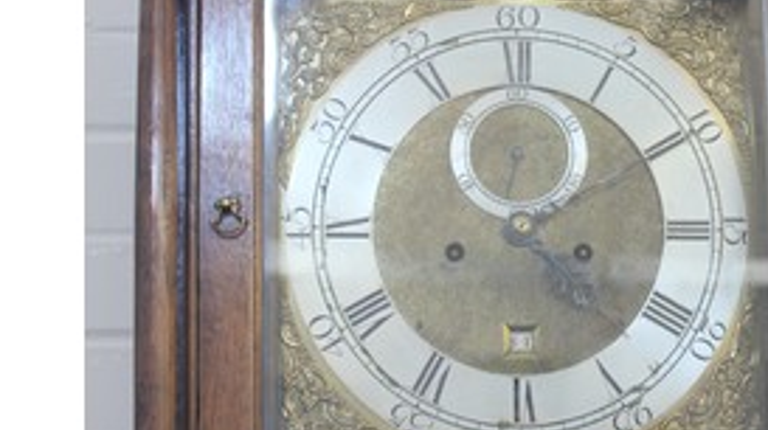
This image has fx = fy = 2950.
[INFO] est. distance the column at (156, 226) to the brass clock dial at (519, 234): 0.23 m.
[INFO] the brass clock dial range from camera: 1.87 m.
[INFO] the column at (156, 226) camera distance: 1.82 m.
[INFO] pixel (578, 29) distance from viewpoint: 1.91 m.
